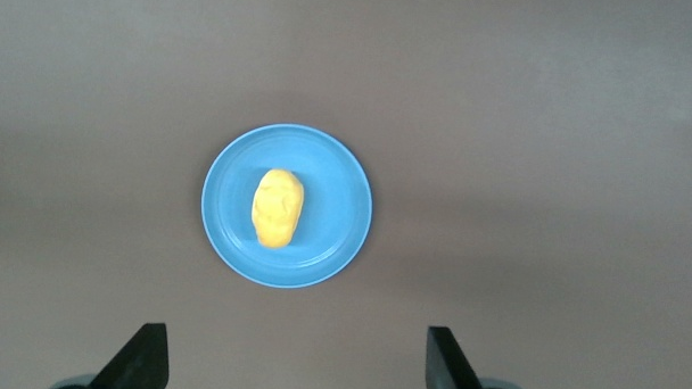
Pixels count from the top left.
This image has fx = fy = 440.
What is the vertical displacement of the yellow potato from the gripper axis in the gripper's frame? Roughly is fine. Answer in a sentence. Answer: Jog 2 mm up.
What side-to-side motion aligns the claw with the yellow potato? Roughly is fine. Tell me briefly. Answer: 42 mm left, more or less.
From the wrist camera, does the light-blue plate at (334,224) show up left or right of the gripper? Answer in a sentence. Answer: That's right.
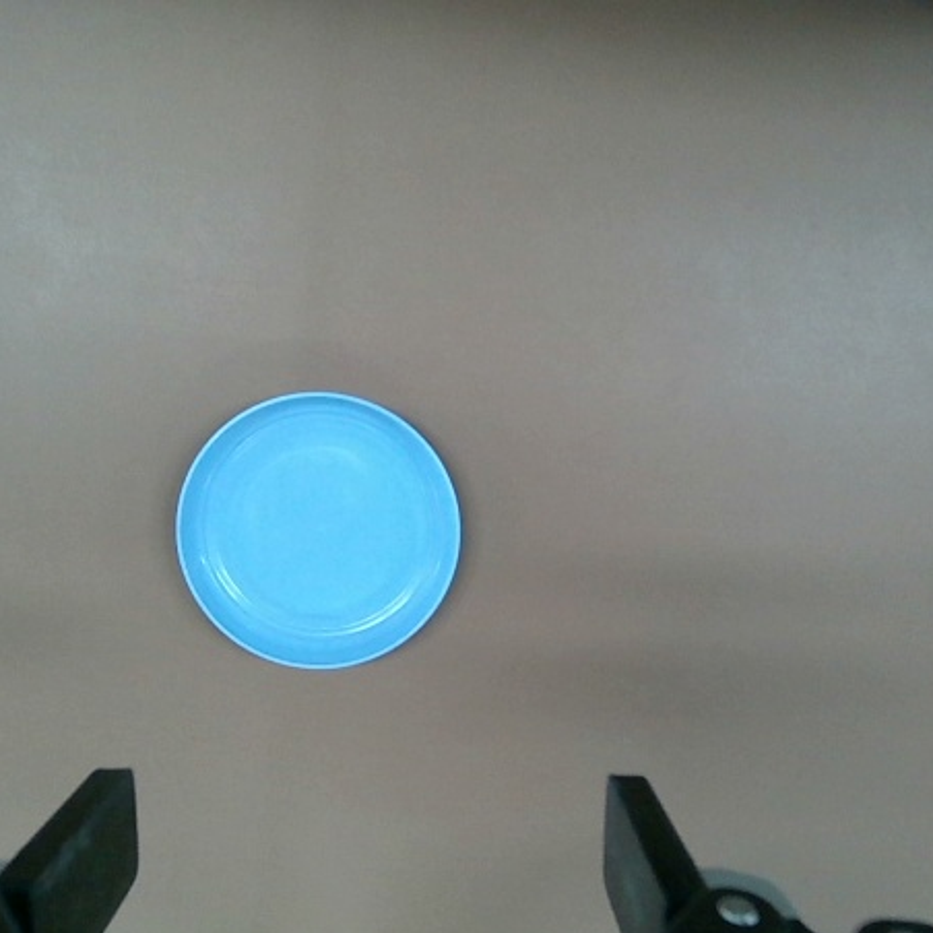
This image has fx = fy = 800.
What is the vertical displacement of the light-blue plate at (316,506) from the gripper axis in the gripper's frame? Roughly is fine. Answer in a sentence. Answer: Jog 6 mm up.
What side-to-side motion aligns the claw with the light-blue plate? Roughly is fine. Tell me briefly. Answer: 67 mm left, more or less.
